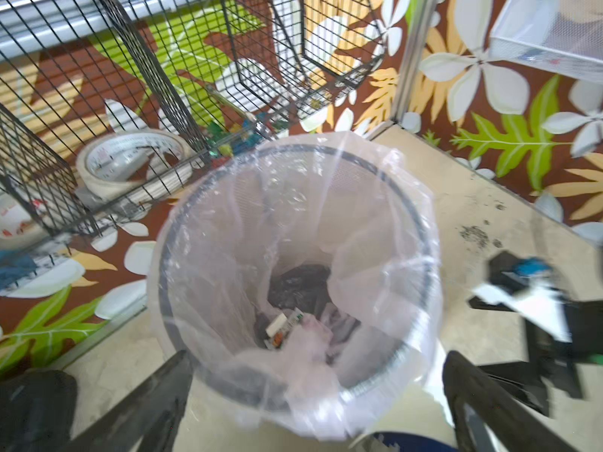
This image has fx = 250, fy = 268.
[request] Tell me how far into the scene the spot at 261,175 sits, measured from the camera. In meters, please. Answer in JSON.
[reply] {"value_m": 0.294}
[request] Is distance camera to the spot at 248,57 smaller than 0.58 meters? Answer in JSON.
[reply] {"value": true}
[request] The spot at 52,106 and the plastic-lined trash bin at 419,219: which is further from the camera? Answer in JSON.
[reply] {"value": "spot at 52,106"}
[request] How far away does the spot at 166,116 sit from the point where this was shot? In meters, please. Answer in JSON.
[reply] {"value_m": 0.335}
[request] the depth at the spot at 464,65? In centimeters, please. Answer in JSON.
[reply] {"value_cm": 55.1}
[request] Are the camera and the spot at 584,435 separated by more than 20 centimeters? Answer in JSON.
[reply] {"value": true}
